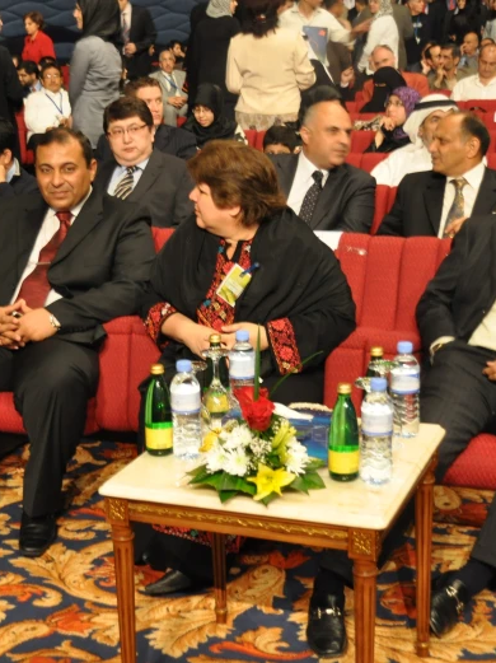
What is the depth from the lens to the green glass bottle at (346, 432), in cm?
209.8
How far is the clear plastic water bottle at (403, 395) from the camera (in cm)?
243.2
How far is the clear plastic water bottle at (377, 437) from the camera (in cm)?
214.3
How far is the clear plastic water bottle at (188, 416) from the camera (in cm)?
231.6
